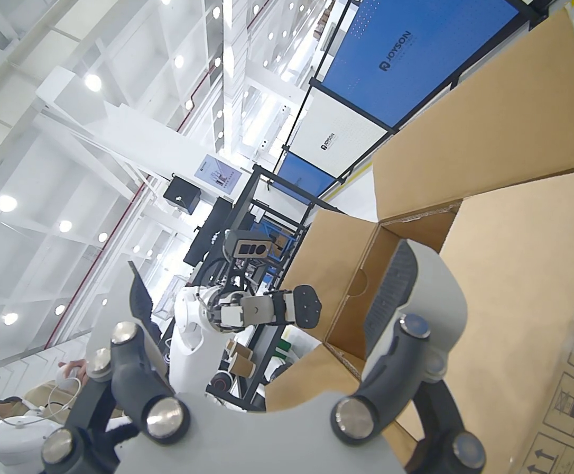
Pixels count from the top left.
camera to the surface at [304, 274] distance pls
I'd say 46.7 cm.

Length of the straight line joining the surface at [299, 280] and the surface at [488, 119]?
Approximately 34.6 cm.

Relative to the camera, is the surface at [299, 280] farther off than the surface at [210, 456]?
yes

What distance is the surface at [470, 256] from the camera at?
Around 22.2 cm.

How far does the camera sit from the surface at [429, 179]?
It's about 32.0 cm away.

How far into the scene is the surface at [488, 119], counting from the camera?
23.8 cm, roughly.

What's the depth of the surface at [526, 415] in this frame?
13.6 cm.

